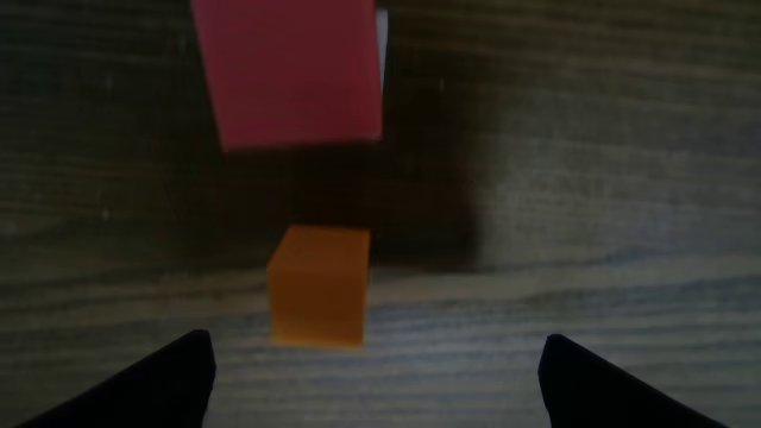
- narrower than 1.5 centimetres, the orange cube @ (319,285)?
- no
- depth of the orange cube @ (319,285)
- 10.0 centimetres
